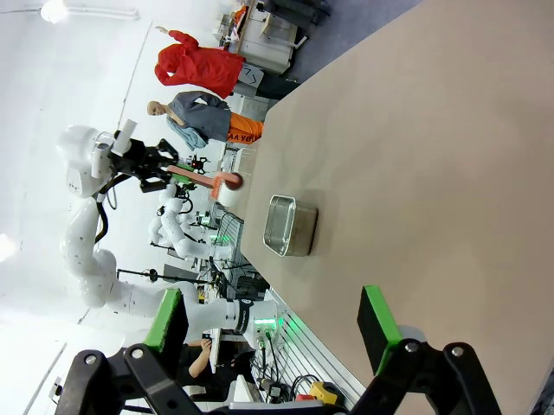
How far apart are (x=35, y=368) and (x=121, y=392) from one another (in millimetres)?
4151

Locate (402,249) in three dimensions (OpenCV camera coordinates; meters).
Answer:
(0.163, 0.048, 0.389)

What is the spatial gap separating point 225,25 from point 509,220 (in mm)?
4734

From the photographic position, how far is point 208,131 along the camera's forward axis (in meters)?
3.16

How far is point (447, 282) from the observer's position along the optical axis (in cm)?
30.6

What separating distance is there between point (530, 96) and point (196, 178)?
0.62 meters

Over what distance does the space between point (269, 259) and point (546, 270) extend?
74.9 cm

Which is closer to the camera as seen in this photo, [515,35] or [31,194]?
[515,35]

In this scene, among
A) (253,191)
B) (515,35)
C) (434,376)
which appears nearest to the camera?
(434,376)

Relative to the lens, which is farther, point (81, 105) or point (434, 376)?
point (81, 105)

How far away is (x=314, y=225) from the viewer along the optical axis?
2.123 feet

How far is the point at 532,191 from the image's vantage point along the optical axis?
0.22 m

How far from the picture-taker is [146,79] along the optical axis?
3.94 meters

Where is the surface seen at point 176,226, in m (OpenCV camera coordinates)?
(-0.745, 0.105, 2.220)

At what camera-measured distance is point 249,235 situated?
116.1 cm

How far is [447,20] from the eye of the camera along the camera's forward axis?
34.2cm

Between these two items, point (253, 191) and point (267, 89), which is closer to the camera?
point (253, 191)

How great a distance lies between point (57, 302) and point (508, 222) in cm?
525.0

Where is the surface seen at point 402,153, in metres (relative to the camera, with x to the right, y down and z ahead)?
(0.178, -0.085, 0.423)

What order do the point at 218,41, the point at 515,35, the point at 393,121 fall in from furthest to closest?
the point at 218,41, the point at 393,121, the point at 515,35

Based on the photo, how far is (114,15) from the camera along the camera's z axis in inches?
141.70

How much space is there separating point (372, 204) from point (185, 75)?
303.6 cm

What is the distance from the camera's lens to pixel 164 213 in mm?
2250
